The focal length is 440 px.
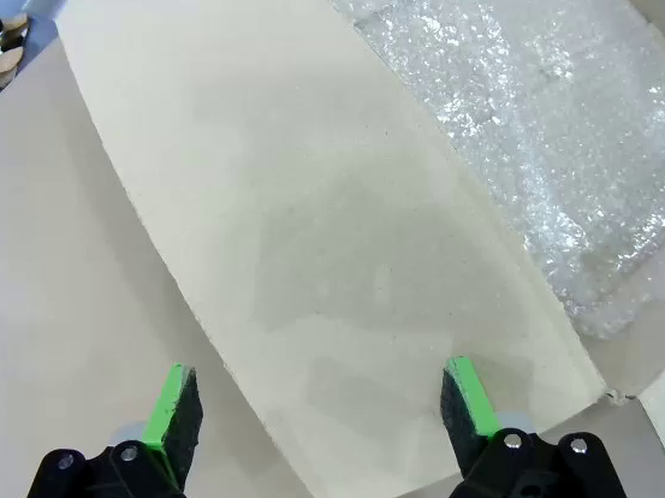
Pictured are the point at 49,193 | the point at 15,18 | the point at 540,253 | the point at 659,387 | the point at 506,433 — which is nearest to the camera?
the point at 506,433

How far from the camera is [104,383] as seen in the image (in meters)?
0.251

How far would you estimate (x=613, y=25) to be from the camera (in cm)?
23.7

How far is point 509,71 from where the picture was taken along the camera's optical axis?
23.7 centimetres

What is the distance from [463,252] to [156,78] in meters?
0.157

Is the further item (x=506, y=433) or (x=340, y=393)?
(x=340, y=393)

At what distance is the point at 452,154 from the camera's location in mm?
144

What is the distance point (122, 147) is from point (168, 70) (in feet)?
0.149

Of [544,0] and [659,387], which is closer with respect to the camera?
[659,387]

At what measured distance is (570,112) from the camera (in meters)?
0.231

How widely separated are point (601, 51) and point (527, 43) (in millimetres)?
59

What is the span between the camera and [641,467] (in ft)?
0.706

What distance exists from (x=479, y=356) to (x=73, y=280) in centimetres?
25.5

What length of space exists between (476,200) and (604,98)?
0.568 feet

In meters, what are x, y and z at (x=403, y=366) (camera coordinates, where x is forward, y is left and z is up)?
(0.156, -0.026, -0.043)

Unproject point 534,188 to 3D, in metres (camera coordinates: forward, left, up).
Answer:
(0.225, -0.113, 0.034)

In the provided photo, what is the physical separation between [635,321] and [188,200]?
0.211m

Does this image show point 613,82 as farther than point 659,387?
Yes

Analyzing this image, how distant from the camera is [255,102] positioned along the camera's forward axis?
16.8 cm

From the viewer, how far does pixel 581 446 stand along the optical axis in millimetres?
88

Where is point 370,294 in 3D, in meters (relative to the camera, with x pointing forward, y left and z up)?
(0.158, -0.014, -0.016)

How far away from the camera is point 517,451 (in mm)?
90

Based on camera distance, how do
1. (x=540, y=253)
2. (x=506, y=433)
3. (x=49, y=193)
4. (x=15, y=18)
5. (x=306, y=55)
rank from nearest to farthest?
1. (x=506, y=433)
2. (x=306, y=55)
3. (x=540, y=253)
4. (x=49, y=193)
5. (x=15, y=18)
